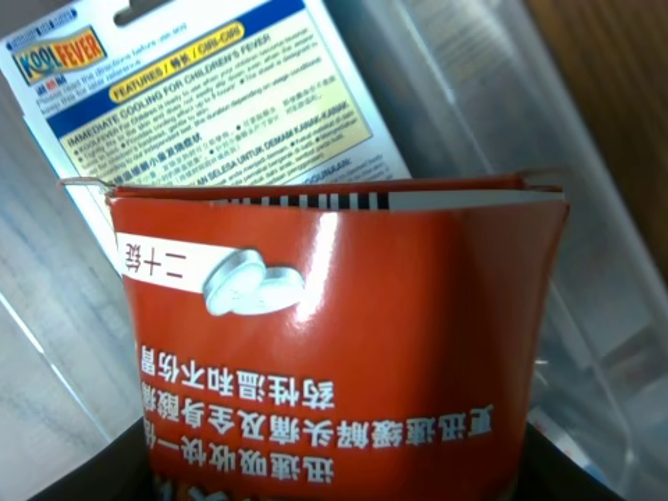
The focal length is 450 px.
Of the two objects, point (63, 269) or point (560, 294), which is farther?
point (560, 294)

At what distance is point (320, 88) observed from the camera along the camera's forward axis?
0.160 meters

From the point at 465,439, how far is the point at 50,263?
17.1 cm

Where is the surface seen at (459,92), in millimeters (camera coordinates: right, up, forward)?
(51, 64, 181)

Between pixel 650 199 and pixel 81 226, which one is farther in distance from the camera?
pixel 650 199

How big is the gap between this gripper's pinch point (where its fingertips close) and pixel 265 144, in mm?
100

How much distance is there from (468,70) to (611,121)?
66 millimetres

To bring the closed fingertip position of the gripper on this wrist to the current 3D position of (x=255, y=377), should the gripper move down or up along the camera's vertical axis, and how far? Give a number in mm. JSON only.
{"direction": "up", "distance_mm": 19}

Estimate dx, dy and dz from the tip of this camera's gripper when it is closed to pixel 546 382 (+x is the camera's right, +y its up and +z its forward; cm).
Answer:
(9.3, -2.3, 10.2)

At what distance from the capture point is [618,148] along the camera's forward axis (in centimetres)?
18.9

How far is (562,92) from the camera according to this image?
0.185 meters

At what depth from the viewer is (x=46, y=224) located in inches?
6.73

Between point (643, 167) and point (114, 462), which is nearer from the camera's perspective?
point (114, 462)

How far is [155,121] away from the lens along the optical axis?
0.512 ft

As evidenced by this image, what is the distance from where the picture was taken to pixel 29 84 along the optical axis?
152mm

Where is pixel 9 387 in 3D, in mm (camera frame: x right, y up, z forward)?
(-127, -54, 175)

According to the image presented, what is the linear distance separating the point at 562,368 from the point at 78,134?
214 millimetres

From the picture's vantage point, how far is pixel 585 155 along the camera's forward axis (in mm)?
188

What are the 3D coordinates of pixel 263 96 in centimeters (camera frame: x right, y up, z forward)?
(-2.5, 5.4, 15.8)

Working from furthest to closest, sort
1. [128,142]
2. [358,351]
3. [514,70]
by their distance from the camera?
[514,70] > [128,142] > [358,351]

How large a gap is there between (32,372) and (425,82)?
0.192 metres

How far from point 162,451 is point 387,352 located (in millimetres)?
37

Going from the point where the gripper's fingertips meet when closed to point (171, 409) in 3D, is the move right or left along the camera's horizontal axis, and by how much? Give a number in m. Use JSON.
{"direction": "left", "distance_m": 0.022}

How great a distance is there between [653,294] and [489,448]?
0.601 feet

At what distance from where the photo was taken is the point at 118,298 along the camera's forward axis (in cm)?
17.6

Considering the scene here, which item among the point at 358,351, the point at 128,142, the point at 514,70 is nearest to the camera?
the point at 358,351

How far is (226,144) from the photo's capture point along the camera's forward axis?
0.159 meters
